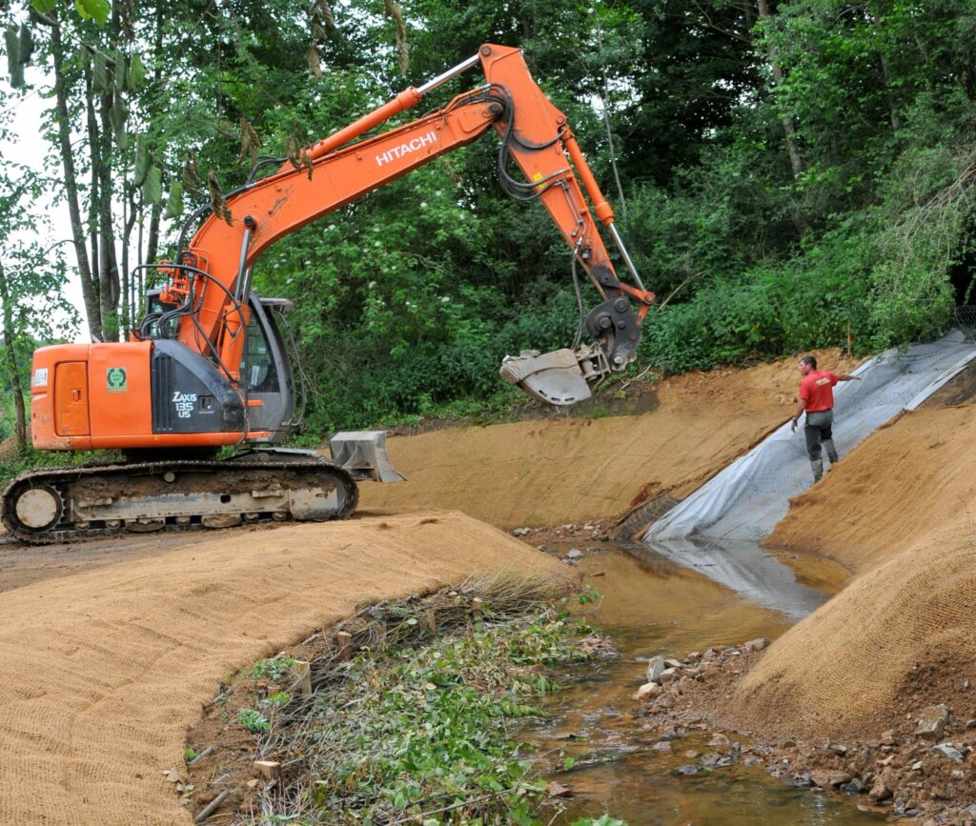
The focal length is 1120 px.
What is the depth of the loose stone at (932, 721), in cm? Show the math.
Endpoints: (932, 705), (932, 739)
True size: about 17.2 cm
Size in the image = 739 - 705 = 34 px
Depth = focal length * true size / size in the image = 1120 * 17.2 / 34 = 566.6 cm
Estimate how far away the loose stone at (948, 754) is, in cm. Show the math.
Endpoints: (939, 743), (961, 762)
True size: about 13.7 cm
Size in the image = sqrt((961 - 939)^2 + (762 - 743)^2) = 29 px
Depth = focal length * true size / size in the image = 1120 * 13.7 / 29 = 529.1 cm
